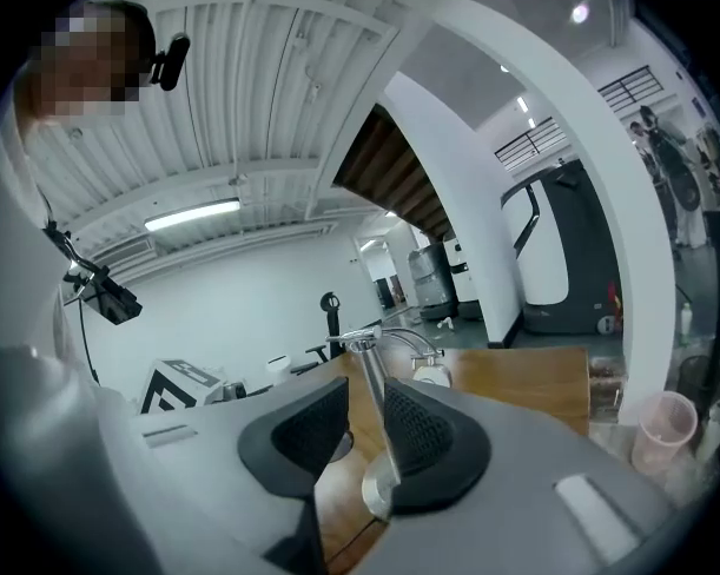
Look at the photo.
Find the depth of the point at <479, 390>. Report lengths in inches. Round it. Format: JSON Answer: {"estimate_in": 12}
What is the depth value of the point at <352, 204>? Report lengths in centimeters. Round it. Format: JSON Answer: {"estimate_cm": 305}
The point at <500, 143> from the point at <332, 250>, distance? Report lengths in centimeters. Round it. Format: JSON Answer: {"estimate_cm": 535}
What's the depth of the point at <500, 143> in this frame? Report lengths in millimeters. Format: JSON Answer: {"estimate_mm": 3244}
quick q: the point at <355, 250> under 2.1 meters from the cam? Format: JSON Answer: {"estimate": false}
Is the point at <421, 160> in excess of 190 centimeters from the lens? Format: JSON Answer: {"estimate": false}
